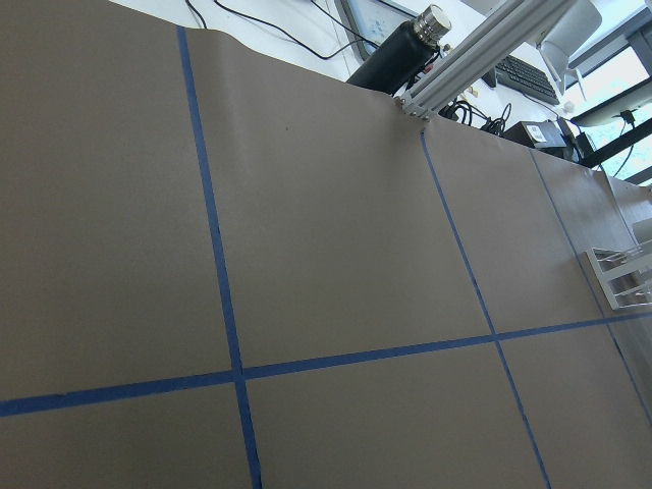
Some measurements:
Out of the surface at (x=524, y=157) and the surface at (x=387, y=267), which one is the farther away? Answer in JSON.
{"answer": "surface at (x=524, y=157)"}
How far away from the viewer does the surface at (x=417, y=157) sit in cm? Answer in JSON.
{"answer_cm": 73.4}
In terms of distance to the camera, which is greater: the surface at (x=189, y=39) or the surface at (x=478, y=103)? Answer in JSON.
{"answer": "surface at (x=478, y=103)"}
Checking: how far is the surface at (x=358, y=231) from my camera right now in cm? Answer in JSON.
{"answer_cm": 57.8}
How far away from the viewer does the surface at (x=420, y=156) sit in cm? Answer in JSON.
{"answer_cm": 74.2}
